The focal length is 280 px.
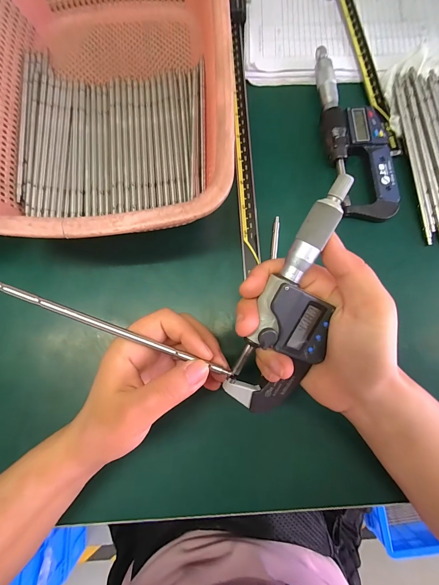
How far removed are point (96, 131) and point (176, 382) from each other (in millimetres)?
257

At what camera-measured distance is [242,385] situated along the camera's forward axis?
0.197m

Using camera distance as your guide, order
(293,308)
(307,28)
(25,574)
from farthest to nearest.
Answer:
(25,574), (307,28), (293,308)

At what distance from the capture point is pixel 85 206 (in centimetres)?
26.4

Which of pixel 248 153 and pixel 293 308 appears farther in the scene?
pixel 248 153

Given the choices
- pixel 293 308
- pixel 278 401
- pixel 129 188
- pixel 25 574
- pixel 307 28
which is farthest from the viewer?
pixel 25 574

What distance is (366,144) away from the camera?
268mm

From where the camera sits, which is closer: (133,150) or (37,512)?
(37,512)

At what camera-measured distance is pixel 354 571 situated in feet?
1.168

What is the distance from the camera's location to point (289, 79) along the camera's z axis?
297mm

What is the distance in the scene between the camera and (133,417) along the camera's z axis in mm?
162

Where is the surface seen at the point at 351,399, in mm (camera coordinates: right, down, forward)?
(83, 67, 178)

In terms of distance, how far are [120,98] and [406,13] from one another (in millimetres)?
314

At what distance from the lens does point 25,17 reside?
0.935ft

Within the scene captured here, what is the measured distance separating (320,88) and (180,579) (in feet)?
1.594

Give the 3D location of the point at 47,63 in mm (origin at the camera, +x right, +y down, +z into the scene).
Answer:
(-179, -239, 296)

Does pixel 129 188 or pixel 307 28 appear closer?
pixel 129 188

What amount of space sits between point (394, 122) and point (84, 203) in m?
0.307

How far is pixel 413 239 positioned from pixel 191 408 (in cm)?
25.8

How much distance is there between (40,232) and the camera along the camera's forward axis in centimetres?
19.8

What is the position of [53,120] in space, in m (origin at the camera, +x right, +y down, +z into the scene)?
(-0.161, -0.168, 0.276)

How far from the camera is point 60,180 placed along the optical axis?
0.267m

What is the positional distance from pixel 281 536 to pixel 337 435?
0.521 ft
